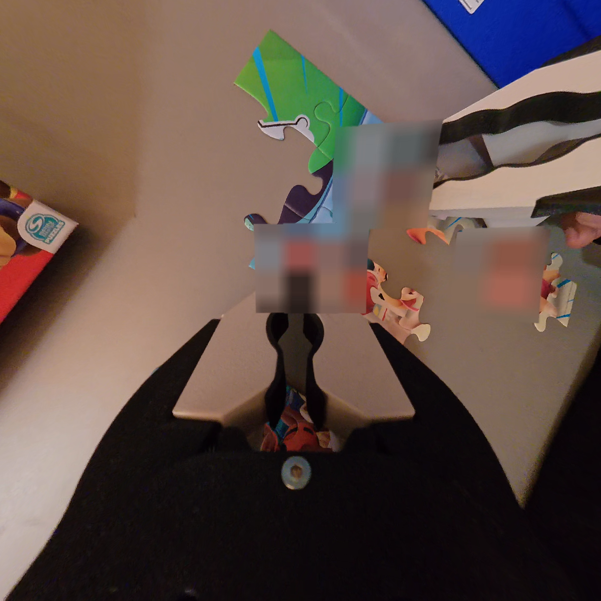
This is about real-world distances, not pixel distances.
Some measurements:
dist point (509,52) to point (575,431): 297 millimeters
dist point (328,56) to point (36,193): 184 millimeters
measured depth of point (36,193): 120 millimeters
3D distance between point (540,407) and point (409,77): 276 millimeters
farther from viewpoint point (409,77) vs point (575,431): Point (575,431)
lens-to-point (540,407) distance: 207 millimeters
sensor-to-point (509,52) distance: 178 millimeters
